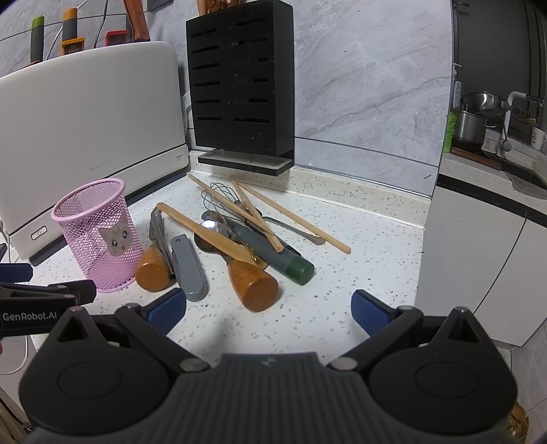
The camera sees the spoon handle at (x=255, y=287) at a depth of 8.1 inches.
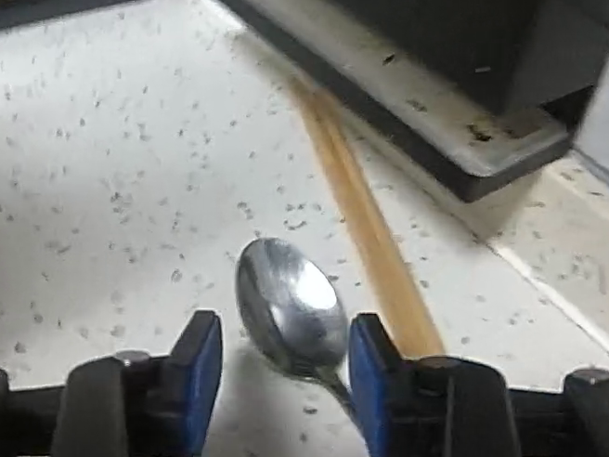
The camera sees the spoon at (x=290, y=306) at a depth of 7.5 inches.
